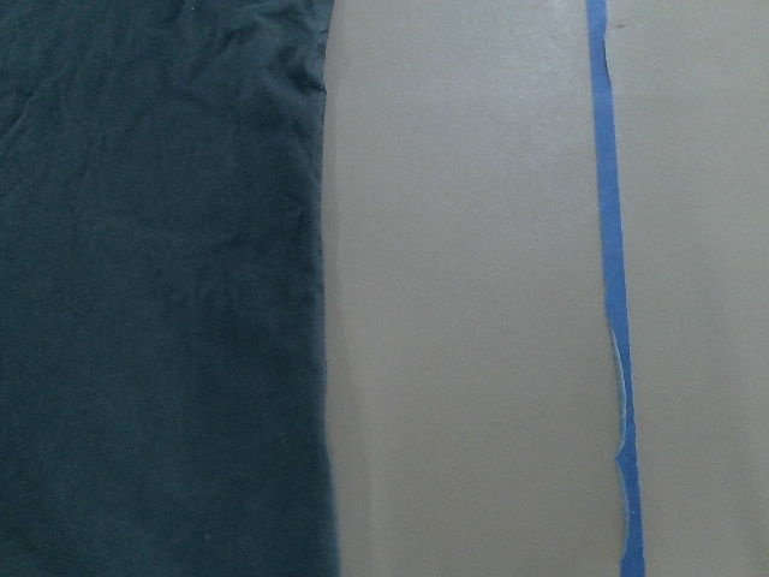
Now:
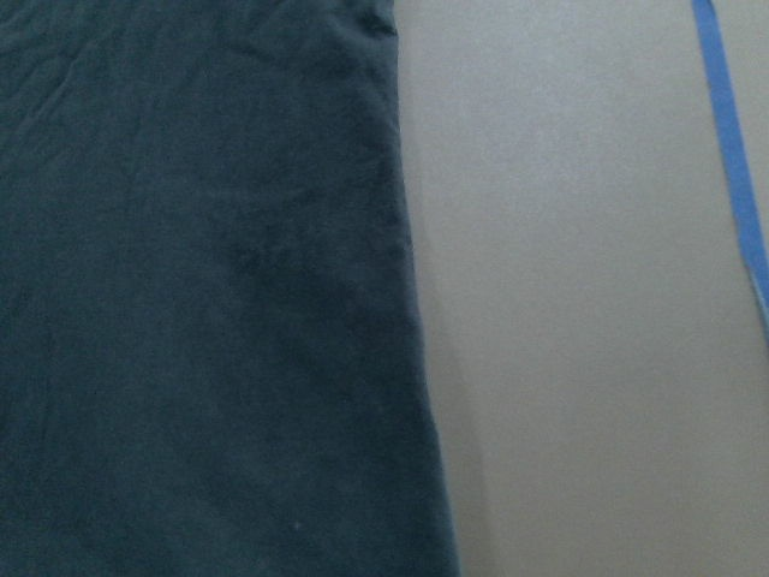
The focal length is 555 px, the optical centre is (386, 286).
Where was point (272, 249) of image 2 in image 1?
[200, 289]
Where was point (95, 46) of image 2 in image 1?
[50, 86]
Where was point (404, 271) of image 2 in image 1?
[313, 316]
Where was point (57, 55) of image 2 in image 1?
[14, 93]
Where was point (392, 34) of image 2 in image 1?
[320, 90]
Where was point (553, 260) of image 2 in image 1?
[445, 310]
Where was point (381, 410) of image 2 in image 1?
[284, 441]
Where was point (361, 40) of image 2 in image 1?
[291, 94]
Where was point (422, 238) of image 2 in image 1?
[333, 285]
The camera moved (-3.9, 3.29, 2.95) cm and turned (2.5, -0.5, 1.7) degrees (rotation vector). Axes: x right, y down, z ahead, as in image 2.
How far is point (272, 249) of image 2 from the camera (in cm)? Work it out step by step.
Match in image 1: (200, 289)
Lens distortion: small
With the camera's turn undone = (200, 289) rotated by (-2.5, 0.5, -1.7) degrees = (206, 319)
Parallax in y = 319 - 249 = 70 px
Pixels from centre = 319 - 286 = 33 px
Depth = (focal length · move down - pixels from centre · move ahead) / parallax = (555 · 3.29 - 33 · 2.95) / 70 = (1825.95 - 97.35) / 70 = 1728.6 / 70 = 24.7 cm
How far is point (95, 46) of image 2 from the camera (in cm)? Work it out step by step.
Match in image 1: (50, 86)
Lens distortion: small
With the camera's turn undone = (50, 86) rotated by (-2.5, 0.5, -1.7) degrees = (56, 124)
Parallax in y = 124 - 46 = 78 px
Pixels from centre = 124 - 286 = -162 px
Depth = (focal length · move down - pixels from centre · move ahead) / parallax = (555 · 3.29 - (-162) · 2.95) / 78 = (1825.95 - (-477.9)) / 78 = 2303.85 / 78 = 29.5 cm
